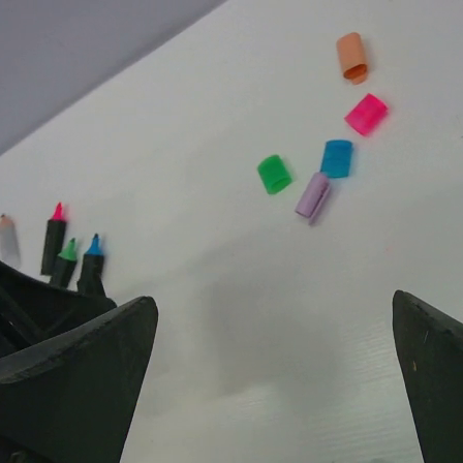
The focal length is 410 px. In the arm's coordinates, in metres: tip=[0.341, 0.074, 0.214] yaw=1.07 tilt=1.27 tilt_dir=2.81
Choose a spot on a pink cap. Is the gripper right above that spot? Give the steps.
Pink cap: pixel (364, 118)
Spot straight below the gripper: (405, 352)
Offset right in the image ≈ -0.007 m
Offset up in the image ≈ 0.196 m
Image right, in the arm's axes = (cos(yaw), sin(yaw)) = (cos(1.07), sin(1.07)) = (0.480, 0.877)
Image up, in the arm's axes = (-sin(yaw), cos(yaw)) = (-0.877, 0.480)
Move = offset right · image right + offset up · image up = -0.007 · (0.480, 0.877) + 0.196 · (-0.877, 0.480) = (-0.175, 0.088) m
New position = tip + move = (0.341, 0.074) + (-0.175, 0.088) = (0.166, 0.162) m
Distance to move = √((-0.175)² + 0.088²) = 0.196 m
Lined up (within 0.02 m)? 0.196 ≥ 0.02, so no
